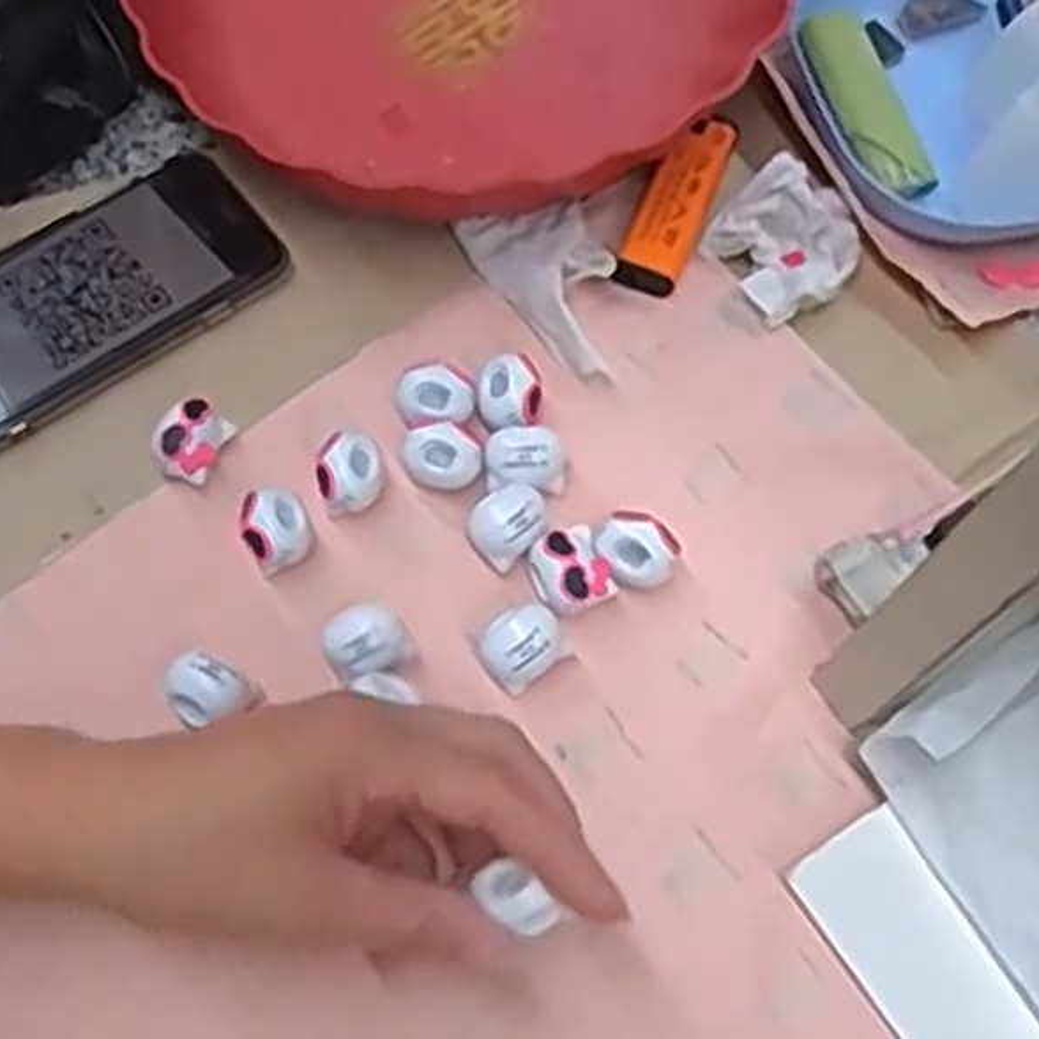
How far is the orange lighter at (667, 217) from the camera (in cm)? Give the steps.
Edges: (712, 115), (638, 292)
Real span ≈ 6.9 cm
Span in the image = √((712 - 638)² + (292 - 115)²) = 192 px
Focal length ≈ 1280 px
Distance from the camera = focal length · real span / span in the image = 1280 · 6.9 / 192 = 46.0 cm
